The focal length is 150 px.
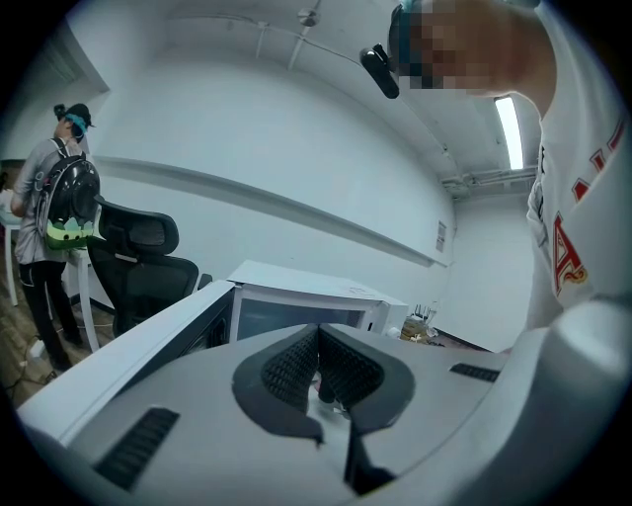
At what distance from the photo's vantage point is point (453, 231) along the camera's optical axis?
2.543m

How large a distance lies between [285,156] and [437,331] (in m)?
3.839

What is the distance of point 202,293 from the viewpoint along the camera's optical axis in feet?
0.522

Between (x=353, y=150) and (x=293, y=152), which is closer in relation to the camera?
(x=293, y=152)

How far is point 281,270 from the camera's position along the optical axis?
0.466 metres

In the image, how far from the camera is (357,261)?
1714mm

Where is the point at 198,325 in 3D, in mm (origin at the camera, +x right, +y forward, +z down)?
(-112, 115, 70)

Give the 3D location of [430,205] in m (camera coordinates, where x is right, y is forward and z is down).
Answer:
(1.917, 2.068, -0.795)

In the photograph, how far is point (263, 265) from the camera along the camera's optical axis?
1.554ft

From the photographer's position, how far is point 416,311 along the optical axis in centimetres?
230.3

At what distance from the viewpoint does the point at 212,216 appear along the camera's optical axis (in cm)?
110.0

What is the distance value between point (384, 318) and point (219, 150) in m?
1.491

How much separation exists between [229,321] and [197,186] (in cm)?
134.3

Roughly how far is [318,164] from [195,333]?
4.879 ft

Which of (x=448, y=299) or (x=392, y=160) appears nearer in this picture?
(x=392, y=160)

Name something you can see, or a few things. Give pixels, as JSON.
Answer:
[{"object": "standing person", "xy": [38, 171]}, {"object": "office chair", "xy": [137, 247]}]

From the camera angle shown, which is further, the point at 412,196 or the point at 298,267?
the point at 412,196

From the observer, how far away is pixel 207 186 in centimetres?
105.4
